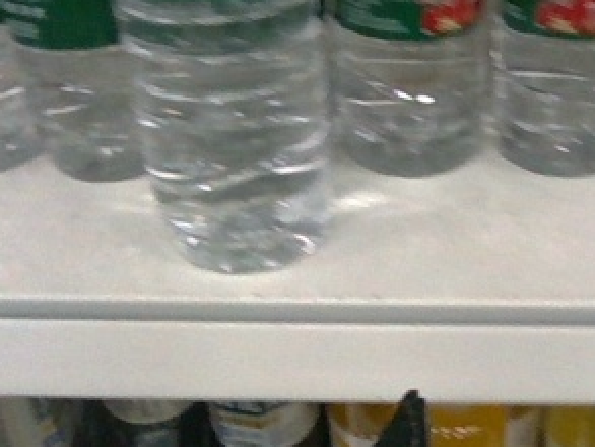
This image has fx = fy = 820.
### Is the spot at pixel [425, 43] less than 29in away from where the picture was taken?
Yes

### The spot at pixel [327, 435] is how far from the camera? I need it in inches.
Around 19.8in

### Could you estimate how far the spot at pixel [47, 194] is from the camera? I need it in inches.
Around 14.0in

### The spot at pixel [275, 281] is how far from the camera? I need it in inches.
Around 11.4in

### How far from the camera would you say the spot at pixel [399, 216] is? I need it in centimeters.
Around 31.6cm

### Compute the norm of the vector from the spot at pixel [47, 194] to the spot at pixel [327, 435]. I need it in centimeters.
Around 23.9cm

